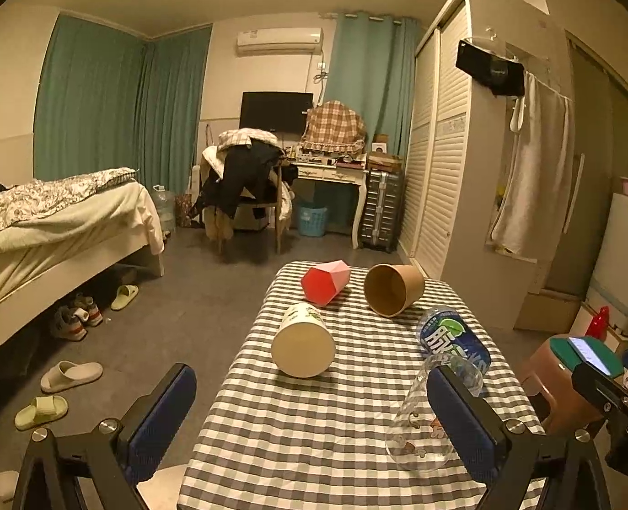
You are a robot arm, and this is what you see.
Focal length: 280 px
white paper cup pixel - (x=304, y=346)
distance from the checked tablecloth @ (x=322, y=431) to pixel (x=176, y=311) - 1.253 m
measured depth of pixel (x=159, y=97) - 2.682 m
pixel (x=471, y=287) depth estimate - 1.320 m
